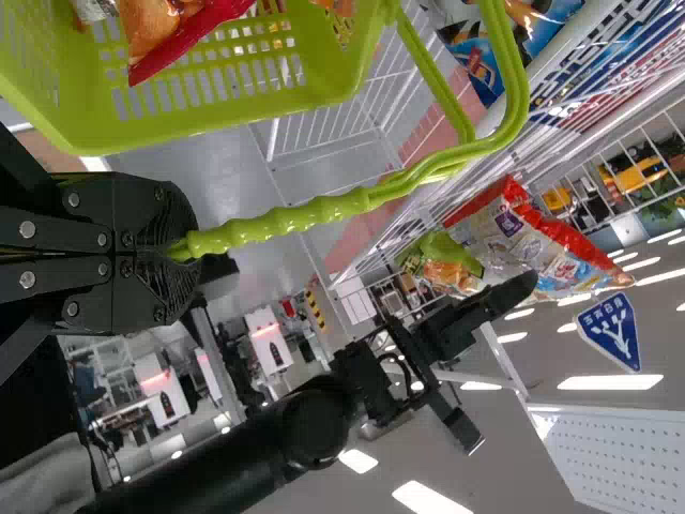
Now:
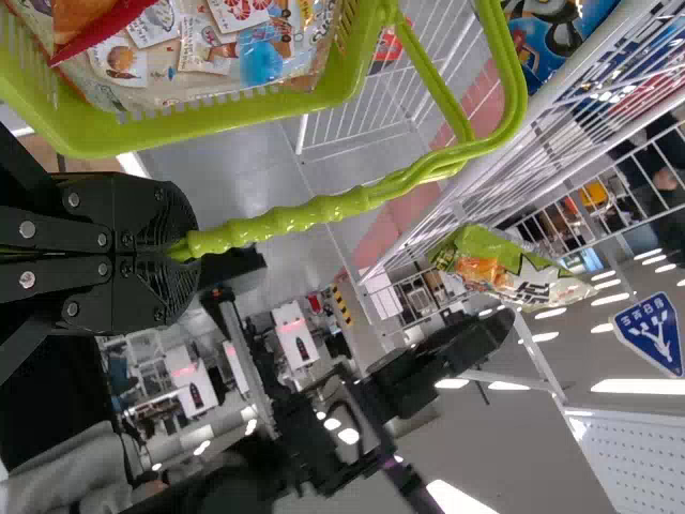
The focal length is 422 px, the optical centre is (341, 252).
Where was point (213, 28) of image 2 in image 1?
moved
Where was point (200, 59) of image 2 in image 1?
moved
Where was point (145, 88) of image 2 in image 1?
moved
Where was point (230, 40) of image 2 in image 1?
moved
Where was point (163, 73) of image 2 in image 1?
moved
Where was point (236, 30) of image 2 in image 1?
moved
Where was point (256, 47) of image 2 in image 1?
moved
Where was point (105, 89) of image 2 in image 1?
moved
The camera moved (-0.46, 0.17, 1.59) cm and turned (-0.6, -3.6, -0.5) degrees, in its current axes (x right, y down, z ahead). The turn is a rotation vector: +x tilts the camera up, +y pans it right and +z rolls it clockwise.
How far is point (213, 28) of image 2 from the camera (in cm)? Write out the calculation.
Same point in image 1: it moved, so can't triangulate
Estimated depth ~ 26.4 cm
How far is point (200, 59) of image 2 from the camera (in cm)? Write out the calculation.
Same point in image 1: it moved, so can't triangulate
Estimated depth ~ 27.8 cm
